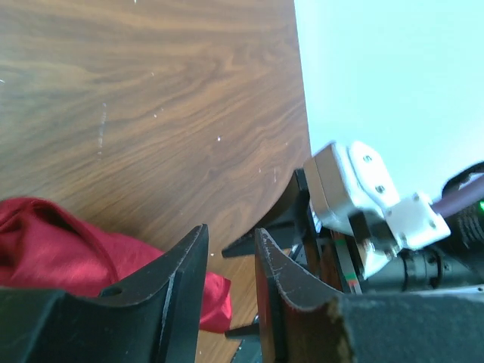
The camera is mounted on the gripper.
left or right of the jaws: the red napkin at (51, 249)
left
